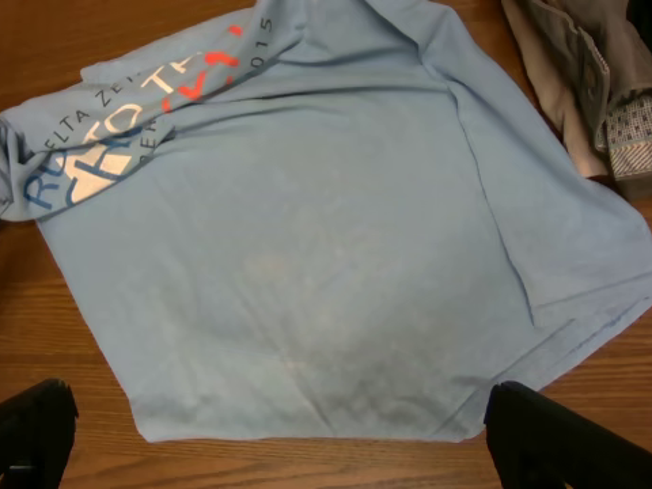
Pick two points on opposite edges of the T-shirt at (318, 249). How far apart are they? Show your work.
Physical span ~ 45.0 cm
Edges: (159, 42), (463, 437)
Span in the image = sqrt((463 - 159)**2 + (437 - 42)**2) = 498 px
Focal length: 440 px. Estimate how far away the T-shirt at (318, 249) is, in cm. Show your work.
Depth = focal length * physical span / span in the image = 440 * 45.0 / 498 = 39.8 cm
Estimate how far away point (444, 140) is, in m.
0.368
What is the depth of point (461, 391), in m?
0.341
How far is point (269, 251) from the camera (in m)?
0.391
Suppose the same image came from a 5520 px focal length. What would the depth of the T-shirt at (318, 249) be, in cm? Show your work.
Depth = focal length * physical span / span in the image = 5520 * 45.0 / 498 = 498.8 cm
